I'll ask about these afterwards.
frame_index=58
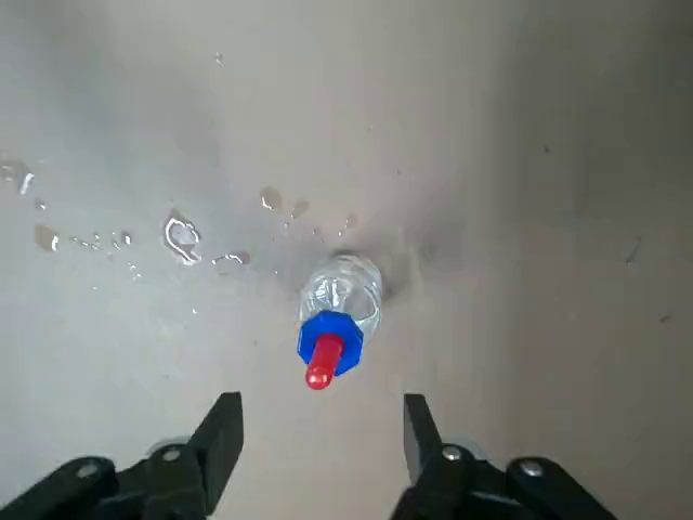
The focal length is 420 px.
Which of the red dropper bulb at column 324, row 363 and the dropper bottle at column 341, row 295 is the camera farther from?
The dropper bottle.
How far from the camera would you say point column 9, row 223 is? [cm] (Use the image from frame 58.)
About 34.5 cm.
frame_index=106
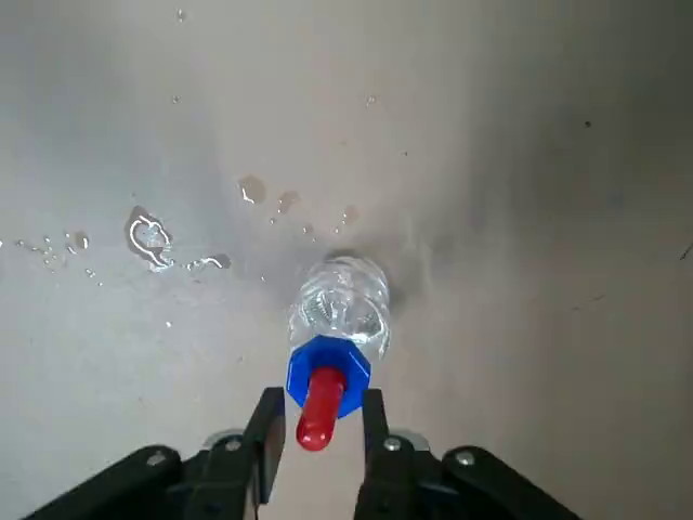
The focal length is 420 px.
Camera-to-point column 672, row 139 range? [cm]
About 23.5 cm.
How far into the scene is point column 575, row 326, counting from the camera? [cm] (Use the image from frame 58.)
About 31.8 cm.
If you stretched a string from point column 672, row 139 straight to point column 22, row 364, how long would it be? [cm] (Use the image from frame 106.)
About 46.2 cm.
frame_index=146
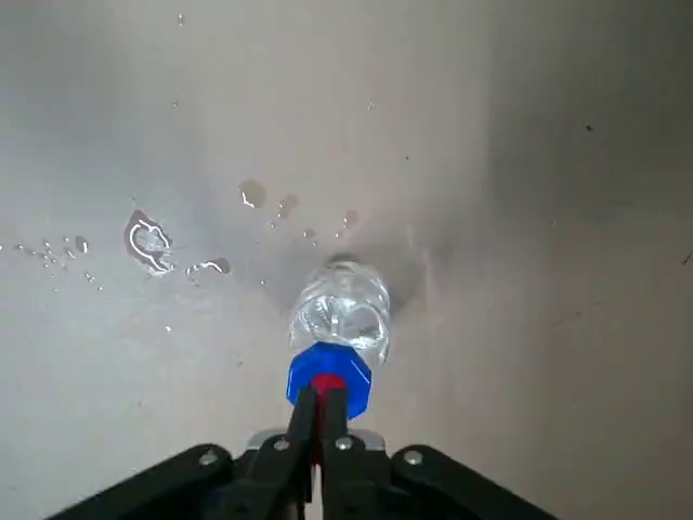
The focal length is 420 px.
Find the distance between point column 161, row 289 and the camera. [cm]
About 28.6 cm.
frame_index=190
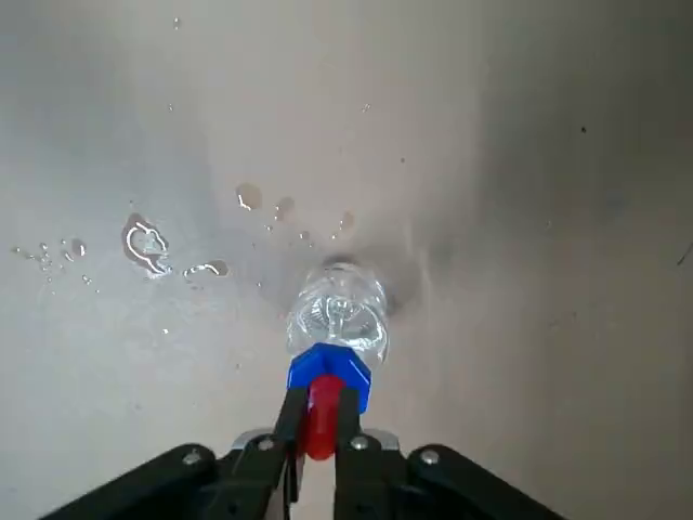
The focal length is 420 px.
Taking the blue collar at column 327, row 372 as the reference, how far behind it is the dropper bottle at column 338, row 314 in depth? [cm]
About 4.6 cm.
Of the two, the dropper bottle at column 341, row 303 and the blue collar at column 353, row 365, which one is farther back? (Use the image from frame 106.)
The dropper bottle.
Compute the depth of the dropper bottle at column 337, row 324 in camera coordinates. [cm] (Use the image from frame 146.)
About 21.0 cm.
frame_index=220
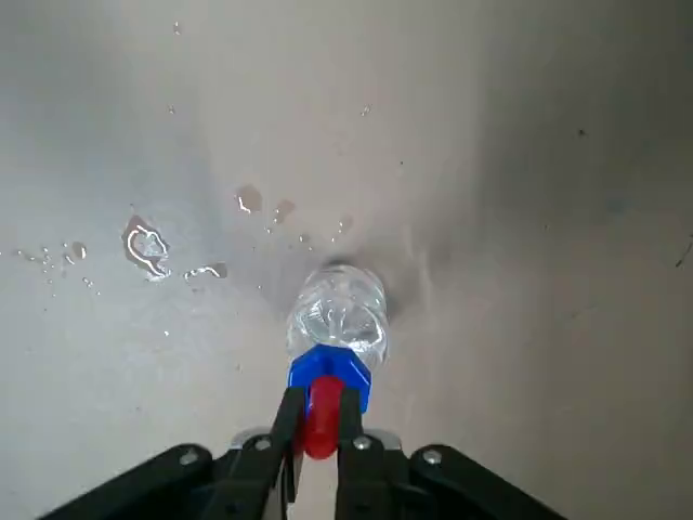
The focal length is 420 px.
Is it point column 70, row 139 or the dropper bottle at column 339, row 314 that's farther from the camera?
Point column 70, row 139.
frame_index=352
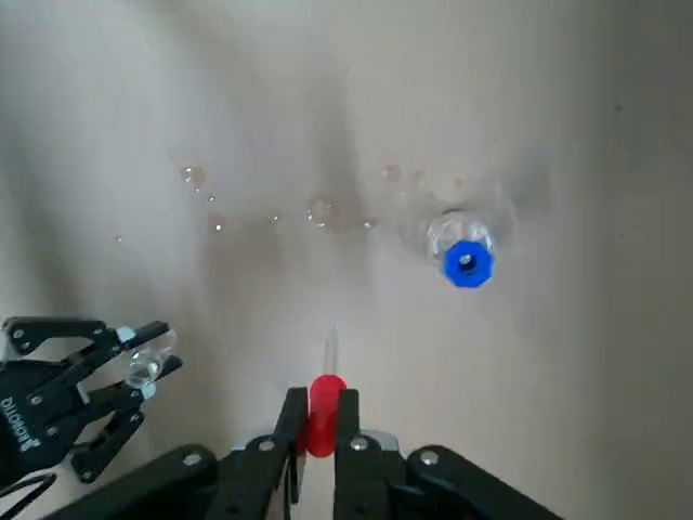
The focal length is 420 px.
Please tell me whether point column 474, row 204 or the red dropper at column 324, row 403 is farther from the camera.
Point column 474, row 204.
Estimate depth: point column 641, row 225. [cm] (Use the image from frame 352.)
About 37.7 cm.
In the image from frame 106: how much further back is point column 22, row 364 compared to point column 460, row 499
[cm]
About 22.0 cm.
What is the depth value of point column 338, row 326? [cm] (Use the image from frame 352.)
About 45.7 cm.
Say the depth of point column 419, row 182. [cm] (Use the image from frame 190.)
About 25.2 cm.
